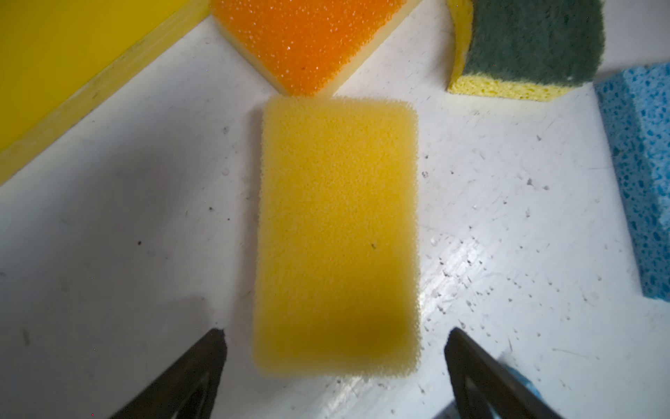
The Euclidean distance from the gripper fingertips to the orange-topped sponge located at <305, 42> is 0.128 m.
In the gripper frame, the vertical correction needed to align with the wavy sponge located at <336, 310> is 0.004 m up.
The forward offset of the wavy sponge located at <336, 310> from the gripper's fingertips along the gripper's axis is 0.009 m.
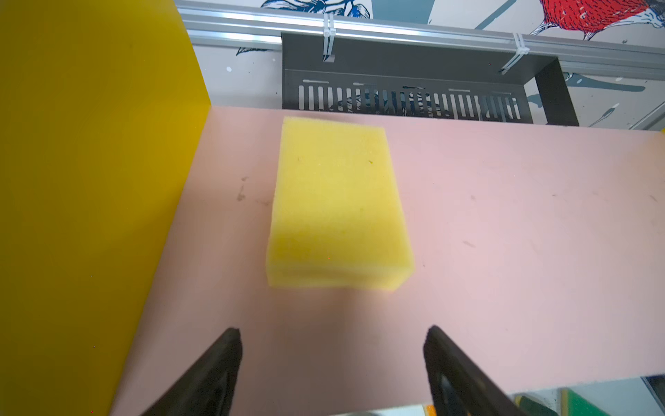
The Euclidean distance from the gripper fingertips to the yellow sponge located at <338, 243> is 0.037 m.
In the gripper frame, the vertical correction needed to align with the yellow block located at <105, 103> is 0.080 m up.
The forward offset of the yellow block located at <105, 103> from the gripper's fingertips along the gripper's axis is 0.034 m.
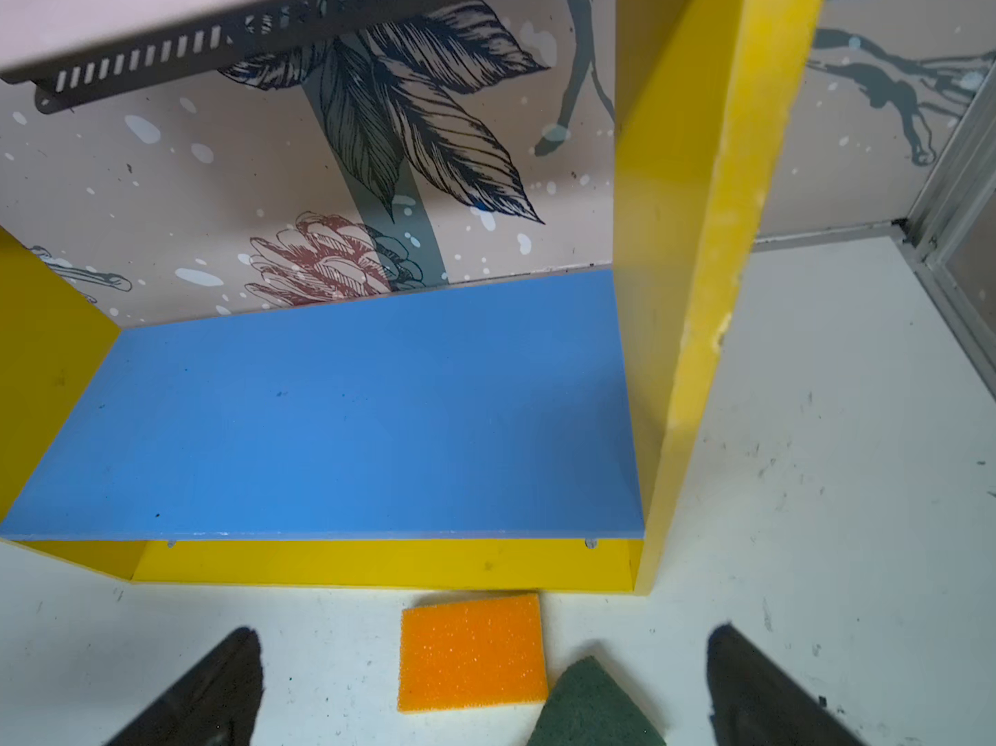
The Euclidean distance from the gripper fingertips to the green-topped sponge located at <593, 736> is 0.285 m.
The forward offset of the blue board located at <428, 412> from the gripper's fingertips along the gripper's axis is 0.230 m.
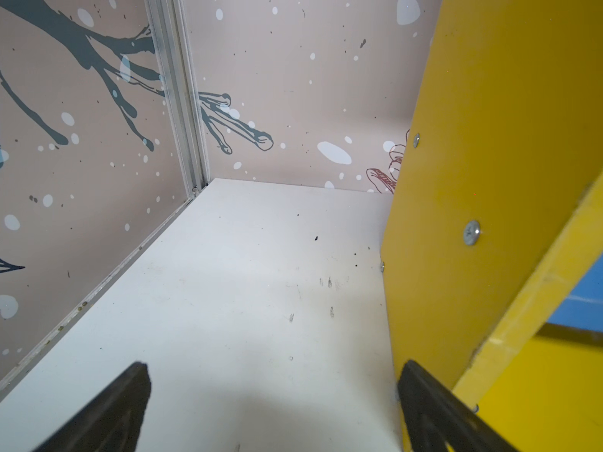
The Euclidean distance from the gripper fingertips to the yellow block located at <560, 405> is 0.220 m.
